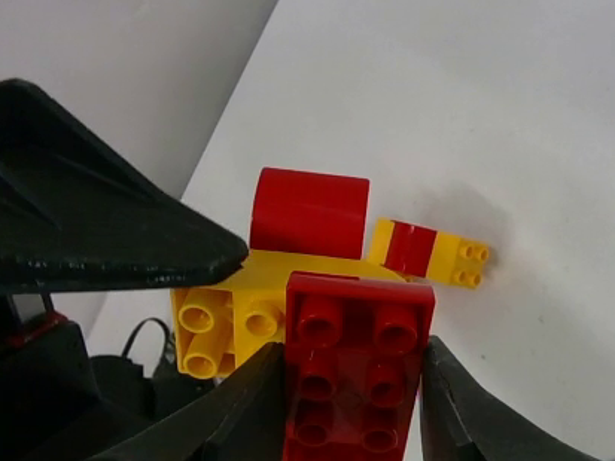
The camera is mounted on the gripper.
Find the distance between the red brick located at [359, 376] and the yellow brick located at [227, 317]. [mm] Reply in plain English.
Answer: Just about 42 millimeters.
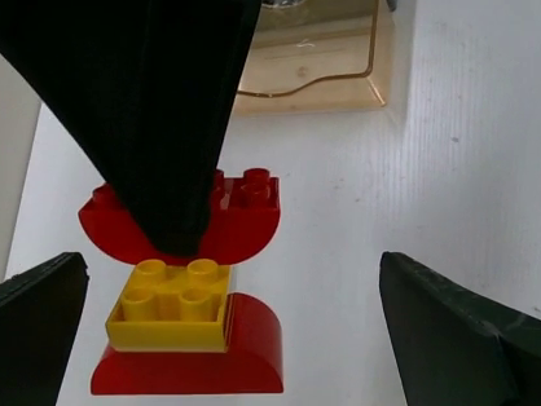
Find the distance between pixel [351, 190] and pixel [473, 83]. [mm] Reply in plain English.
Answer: Just about 117 millimeters.
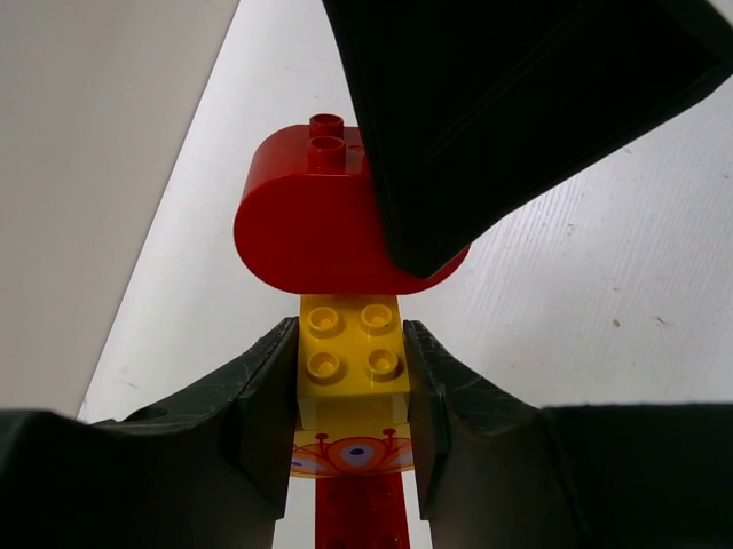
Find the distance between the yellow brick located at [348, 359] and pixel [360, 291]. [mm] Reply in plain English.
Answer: Just about 21 millimeters.
